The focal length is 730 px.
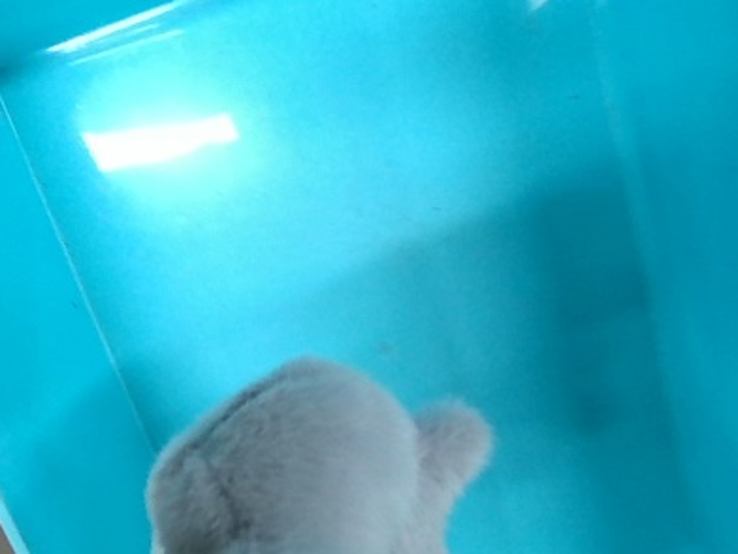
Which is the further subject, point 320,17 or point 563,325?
point 563,325

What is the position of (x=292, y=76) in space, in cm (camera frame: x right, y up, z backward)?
(-2.9, 7.5, -27.8)

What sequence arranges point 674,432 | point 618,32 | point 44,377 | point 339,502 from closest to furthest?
point 339,502, point 44,377, point 618,32, point 674,432

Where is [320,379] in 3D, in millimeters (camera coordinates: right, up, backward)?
(-10, -22, -153)

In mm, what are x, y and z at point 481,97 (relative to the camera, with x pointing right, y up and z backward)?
(42, 68, -285)

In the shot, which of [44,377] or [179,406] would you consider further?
[179,406]

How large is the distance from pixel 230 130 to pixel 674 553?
0.274m

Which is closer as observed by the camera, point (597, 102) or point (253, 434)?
point (253, 434)

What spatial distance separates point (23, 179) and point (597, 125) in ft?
0.722

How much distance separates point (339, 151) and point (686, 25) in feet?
0.406

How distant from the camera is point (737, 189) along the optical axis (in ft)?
0.754

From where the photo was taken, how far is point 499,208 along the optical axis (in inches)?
11.61

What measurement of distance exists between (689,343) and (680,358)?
1.3 centimetres

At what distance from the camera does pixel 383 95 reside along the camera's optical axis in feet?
0.924

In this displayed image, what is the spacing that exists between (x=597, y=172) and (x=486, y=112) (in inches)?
2.00

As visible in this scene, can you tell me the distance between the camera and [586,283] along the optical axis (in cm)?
30.5

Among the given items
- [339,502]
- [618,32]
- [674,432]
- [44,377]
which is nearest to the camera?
[339,502]

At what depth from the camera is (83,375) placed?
0.271m

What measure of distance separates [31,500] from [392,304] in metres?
0.153

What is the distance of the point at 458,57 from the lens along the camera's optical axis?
281 mm

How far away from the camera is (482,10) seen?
0.911ft

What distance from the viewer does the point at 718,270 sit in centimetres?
25.3

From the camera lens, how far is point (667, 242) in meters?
0.284
